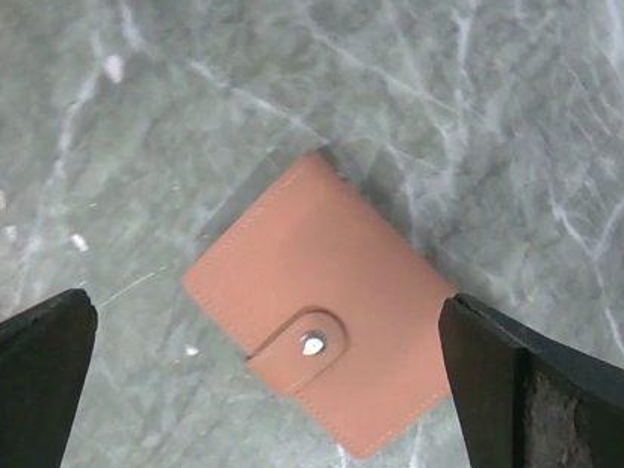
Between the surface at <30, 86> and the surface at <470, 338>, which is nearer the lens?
The surface at <470, 338>.
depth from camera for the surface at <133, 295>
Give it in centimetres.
25.5 cm.
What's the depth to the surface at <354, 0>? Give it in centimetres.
22.8 cm.
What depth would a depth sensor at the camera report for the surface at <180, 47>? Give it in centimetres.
23.6 cm.
